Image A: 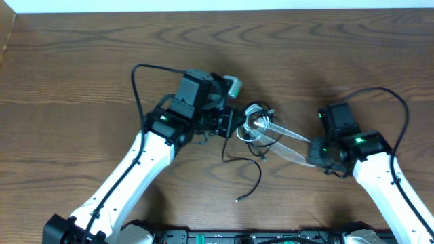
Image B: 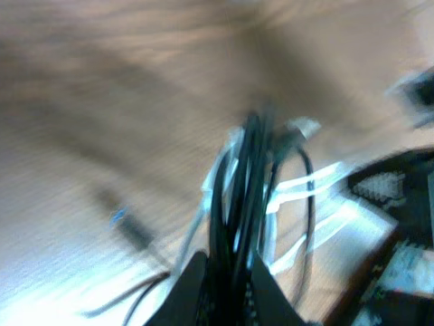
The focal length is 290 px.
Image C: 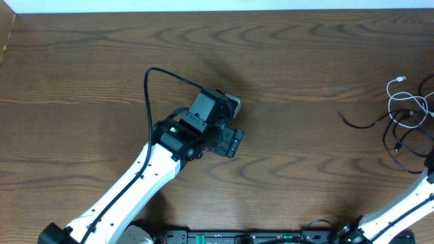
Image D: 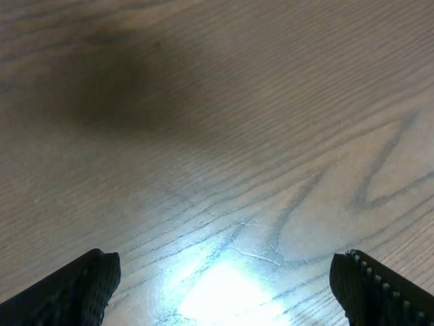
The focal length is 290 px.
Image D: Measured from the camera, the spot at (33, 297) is 6.5 cm away.
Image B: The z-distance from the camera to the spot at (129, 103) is 27.9 cm.
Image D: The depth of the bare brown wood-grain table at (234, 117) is 25.0 cm.
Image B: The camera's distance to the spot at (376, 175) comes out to 25.9 cm.
